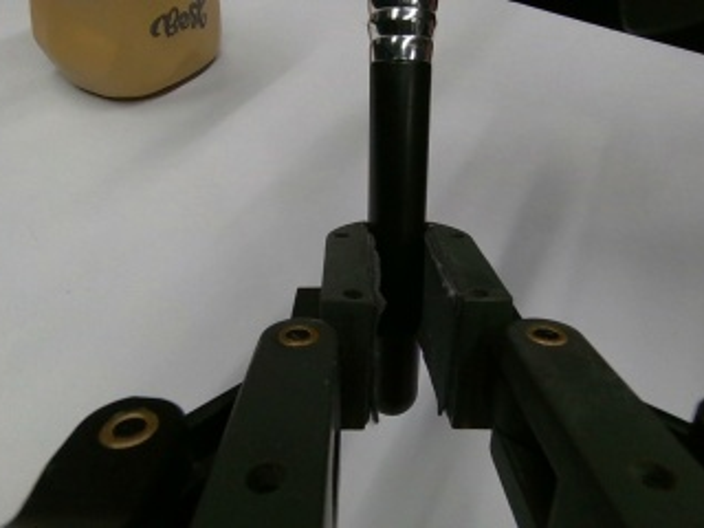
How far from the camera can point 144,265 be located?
0.167m

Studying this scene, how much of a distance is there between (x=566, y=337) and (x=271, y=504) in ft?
0.160

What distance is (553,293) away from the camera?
17.7 cm

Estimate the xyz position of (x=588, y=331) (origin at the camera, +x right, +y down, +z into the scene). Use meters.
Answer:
(0.084, 0.024, 0.167)

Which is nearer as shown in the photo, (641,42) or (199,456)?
(199,456)

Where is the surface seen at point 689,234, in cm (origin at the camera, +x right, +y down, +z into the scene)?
(15.0, -1.3, 20.7)

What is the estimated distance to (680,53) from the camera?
32.9 centimetres

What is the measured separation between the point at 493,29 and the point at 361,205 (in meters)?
0.207

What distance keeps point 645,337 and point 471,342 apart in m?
0.127

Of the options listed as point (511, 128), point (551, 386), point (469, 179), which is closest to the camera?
point (551, 386)

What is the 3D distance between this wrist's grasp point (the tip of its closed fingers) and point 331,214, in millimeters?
86

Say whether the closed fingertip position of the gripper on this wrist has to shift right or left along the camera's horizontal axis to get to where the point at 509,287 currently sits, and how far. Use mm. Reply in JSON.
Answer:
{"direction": "right", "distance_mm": 46}

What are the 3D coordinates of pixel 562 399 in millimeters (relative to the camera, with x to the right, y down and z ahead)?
(26, 17, 59)

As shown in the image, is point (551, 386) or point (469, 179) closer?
point (551, 386)

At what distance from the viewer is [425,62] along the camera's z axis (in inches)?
3.12

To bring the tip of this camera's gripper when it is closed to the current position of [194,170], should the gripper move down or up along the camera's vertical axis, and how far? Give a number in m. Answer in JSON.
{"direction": "up", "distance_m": 0.041}

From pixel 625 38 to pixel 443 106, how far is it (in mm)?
189

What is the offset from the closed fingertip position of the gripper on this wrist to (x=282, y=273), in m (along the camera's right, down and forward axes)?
(-0.037, 0.001, 0.059)

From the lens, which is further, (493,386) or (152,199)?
(152,199)

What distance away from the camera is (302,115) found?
234mm

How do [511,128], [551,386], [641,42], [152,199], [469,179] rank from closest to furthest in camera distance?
[551,386]
[152,199]
[469,179]
[511,128]
[641,42]

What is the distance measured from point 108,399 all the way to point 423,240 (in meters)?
0.103

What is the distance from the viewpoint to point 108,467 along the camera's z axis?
5.3 centimetres

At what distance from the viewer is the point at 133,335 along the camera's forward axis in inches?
5.88

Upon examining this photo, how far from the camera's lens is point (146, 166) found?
199mm

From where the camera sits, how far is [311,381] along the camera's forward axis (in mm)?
62

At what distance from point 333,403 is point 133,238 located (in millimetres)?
139
